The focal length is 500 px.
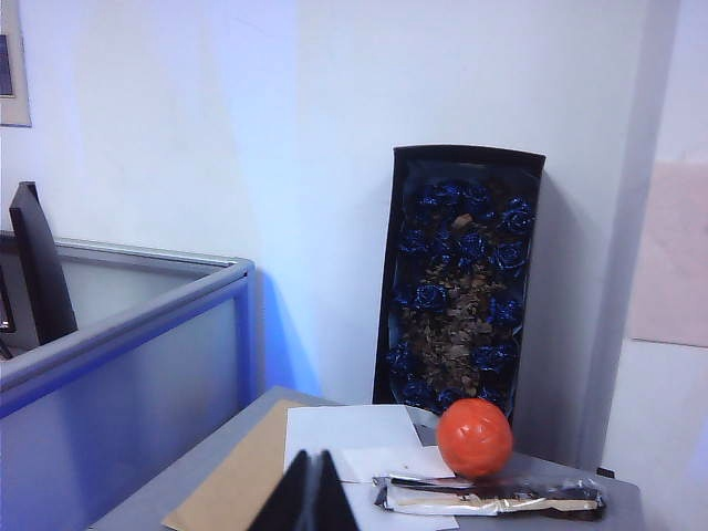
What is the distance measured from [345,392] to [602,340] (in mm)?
475

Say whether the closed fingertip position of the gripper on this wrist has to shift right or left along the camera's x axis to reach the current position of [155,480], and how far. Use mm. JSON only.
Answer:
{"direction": "left", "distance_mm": 192}

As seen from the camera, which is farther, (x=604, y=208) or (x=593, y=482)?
(x=604, y=208)

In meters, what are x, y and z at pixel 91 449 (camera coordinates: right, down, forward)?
(-0.331, 0.229, 0.622)

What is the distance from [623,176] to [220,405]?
0.755 metres

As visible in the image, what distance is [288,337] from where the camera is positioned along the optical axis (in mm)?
1003

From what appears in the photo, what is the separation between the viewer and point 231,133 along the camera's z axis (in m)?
0.934

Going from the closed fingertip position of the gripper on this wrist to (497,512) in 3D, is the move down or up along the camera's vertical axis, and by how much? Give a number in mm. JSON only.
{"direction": "down", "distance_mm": 192}

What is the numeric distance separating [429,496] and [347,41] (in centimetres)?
68.3

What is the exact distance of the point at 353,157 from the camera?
0.870 metres

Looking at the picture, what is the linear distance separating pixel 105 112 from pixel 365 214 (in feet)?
1.889

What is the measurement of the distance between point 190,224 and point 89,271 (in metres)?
0.268

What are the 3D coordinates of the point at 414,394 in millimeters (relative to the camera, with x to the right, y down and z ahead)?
(82, 199, 765)

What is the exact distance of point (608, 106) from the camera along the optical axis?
725mm

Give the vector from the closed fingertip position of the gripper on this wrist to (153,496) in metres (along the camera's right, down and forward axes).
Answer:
(-0.186, 0.181, 0.379)

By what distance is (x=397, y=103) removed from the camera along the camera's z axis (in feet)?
2.698

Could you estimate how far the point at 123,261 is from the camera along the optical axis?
1037 mm

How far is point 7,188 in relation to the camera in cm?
115.5

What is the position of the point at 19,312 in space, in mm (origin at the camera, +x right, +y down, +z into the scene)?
(-745, 106, 1103)

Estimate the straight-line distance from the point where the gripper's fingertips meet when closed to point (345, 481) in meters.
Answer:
0.445

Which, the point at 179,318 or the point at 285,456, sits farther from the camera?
the point at 179,318

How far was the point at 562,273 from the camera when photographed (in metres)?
0.802

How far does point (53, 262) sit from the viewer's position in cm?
70.4

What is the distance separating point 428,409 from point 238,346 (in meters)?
0.384

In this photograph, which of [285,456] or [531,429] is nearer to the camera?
[285,456]
